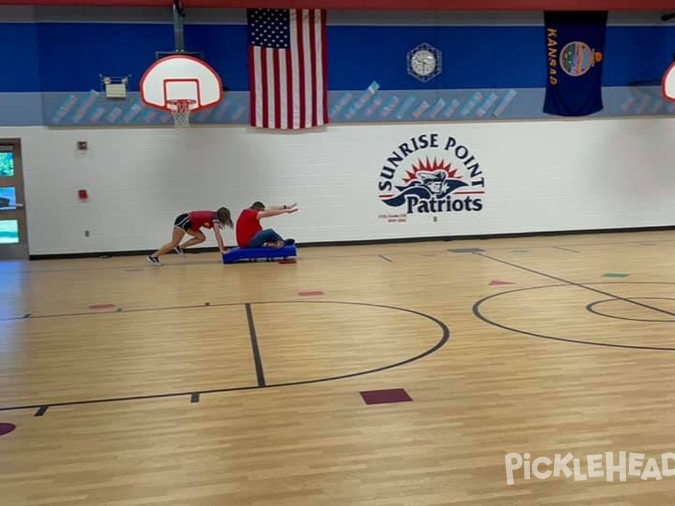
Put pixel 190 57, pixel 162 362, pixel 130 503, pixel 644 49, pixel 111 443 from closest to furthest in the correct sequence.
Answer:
1. pixel 130 503
2. pixel 111 443
3. pixel 162 362
4. pixel 190 57
5. pixel 644 49

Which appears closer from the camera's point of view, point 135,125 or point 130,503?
point 130,503

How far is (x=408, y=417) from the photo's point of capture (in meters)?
3.49

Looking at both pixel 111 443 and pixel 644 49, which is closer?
pixel 111 443

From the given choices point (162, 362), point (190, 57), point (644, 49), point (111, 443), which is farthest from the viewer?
point (644, 49)

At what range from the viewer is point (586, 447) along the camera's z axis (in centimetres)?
299

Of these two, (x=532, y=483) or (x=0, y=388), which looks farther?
(x=0, y=388)

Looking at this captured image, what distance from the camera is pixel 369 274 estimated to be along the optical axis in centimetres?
919

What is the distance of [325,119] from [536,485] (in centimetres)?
1110

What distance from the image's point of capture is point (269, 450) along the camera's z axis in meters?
3.10

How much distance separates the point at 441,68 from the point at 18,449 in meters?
11.7

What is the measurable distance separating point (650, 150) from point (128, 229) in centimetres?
1076

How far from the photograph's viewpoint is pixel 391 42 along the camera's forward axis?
1318 centimetres

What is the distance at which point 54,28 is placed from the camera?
12.2 m

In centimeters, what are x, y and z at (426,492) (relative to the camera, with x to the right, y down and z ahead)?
(35, 94, 261)

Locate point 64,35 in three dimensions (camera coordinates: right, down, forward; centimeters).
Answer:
(-493, -394, 1221)

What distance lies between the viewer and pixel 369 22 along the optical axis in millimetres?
13084

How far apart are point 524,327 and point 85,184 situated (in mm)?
9543

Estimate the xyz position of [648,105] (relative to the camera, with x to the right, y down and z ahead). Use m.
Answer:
(6.52, -3.09, 13.87)

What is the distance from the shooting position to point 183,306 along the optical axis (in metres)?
7.20

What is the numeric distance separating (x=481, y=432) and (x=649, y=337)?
8.14 feet

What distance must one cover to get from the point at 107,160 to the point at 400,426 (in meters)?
10.6

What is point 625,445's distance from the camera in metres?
2.98
